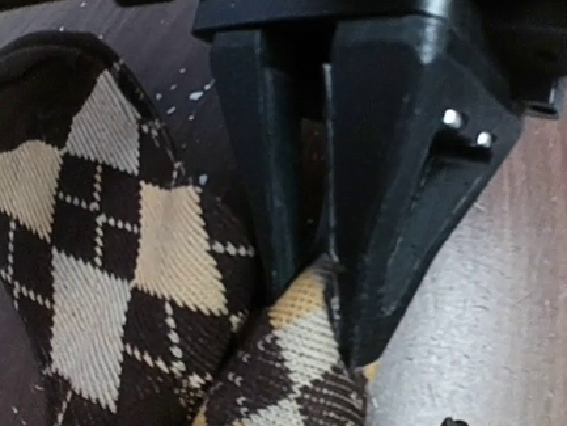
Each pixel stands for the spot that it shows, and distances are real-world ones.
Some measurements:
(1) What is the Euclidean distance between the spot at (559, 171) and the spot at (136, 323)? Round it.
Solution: 7 in
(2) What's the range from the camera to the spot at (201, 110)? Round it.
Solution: 7 in
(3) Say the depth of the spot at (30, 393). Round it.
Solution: 5 in
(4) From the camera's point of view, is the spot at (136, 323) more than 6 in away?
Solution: no
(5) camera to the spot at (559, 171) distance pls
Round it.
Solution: 6 in
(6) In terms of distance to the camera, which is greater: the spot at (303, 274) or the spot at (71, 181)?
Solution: the spot at (71, 181)
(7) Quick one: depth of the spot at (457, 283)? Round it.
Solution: 5 in
